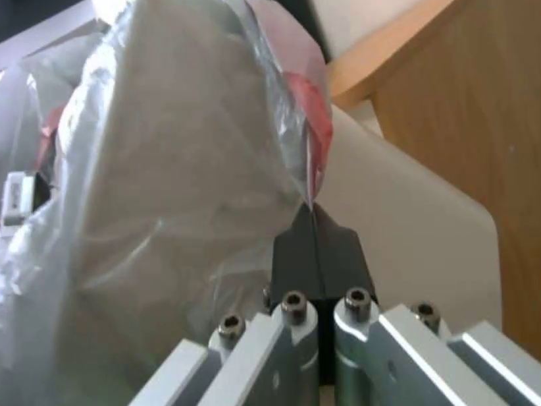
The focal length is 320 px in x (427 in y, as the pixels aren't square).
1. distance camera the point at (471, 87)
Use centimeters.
The depth is 35.8 cm.
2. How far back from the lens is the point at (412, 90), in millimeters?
Approximately 321 mm.
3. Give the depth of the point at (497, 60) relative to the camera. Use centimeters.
Its depth is about 37.6 cm.
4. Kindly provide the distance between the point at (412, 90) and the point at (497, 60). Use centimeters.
Just about 15.4 cm.
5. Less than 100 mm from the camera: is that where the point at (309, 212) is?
No
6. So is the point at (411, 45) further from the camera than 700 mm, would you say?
No
